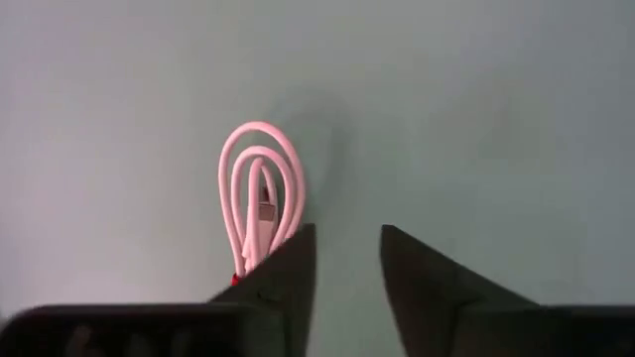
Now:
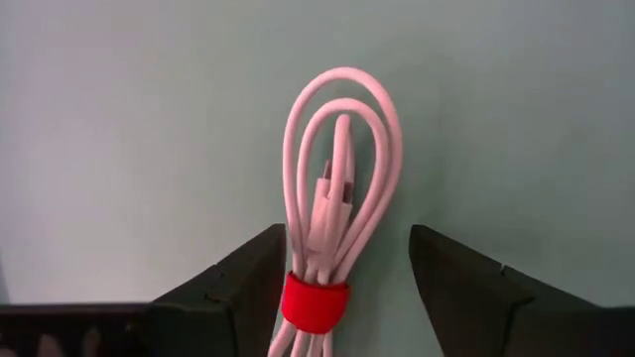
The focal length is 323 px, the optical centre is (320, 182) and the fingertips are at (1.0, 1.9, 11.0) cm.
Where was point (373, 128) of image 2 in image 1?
[280, 167]
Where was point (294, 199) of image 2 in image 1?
[231, 222]
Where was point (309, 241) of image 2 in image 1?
[243, 252]
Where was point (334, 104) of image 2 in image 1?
[251, 151]
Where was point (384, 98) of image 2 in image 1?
[287, 145]
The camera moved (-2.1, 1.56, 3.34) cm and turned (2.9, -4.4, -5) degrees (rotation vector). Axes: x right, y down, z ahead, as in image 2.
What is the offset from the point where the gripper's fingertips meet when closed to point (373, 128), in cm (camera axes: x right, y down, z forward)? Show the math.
Match in image 1: (280, 167)
Lens distortion: small
With the camera's turn undone = (280, 167) rotated by (-2.9, 4.4, 5) degrees = (306, 181)
Parallax in x = 306 − 373 = -67 px
Pixels from centre = 306 − 320 = -14 px
Depth = (focal length × move right − pixels from centre × move ahead) / parallax = (323 × (-2.1) − (-14) × 3.34) / (-67) = (-678.3 − (-46.76)) / (-67) = -631.54 / (-67) = 9.4 cm
Right of the camera = (x − centre x) × depth / focal length = (373 − 320) × 9.4 / 323 = 1.5 cm
Down from the camera = (y − centre y) × depth / focal length = (128 − 182) × 9.4 / 323 = -1.6 cm
From the fingertips = (right, down, depth) − fingertips = (1.5, -1.6, 9.4) − (1.0, 1.9, 11.0) = (0.5, -3.5, -1.6) cm
Between the fingers? no
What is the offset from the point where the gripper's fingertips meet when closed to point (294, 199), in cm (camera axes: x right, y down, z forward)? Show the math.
Match in image 1: (231, 222)
Lens distortion: small
With the camera's turn undone = (231, 222) rotated by (-2.9, 4.4, 5) degrees = (253, 231)
Parallax in x = 253 − 294 = -41 px
Pixels from centre = 253 − 320 = -67 px
Depth = (focal length × move right − pixels from centre × move ahead) / parallax = (323 × (-2.1) − (-67) × 3.34) / (-41) = (-678.3 − (-223.78)) / (-41) = -454.52 / (-41) = 11.1 cm
Right of the camera = (x − centre x) × depth / focal length = (294 − 320) × 11.1 / 323 = -0.9 cm
Down from the camera = (y − centre y) × depth / focal length = (199 − 182) × 11.1 / 323 = 0.6 cm
From the fingertips = (right, down, depth) − fingertips = (-0.9, 0.6, 11.1) − (1.0, 1.9, 11.0) = (-1.9, -1.3, 0.1) cm
Between the fingers? maybe
